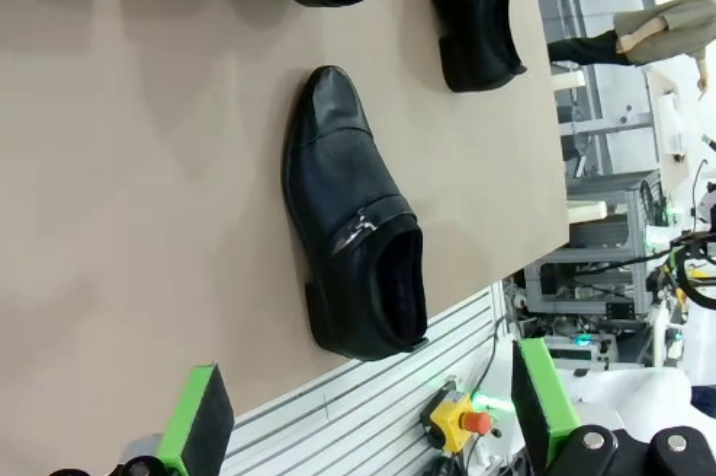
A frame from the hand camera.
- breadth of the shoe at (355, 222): 9.9 centimeters
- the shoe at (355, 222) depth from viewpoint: 44.1 centimeters
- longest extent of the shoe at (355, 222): 26.8 centimeters
